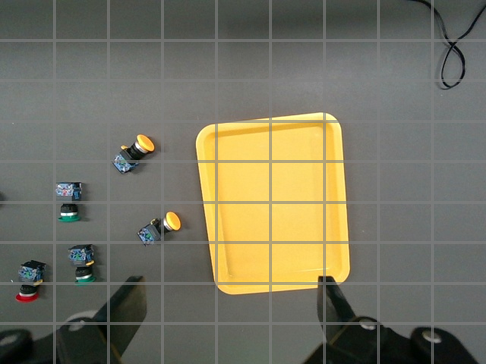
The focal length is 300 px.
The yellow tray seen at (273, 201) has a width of 26.8cm.
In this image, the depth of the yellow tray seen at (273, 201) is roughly 57.9cm.
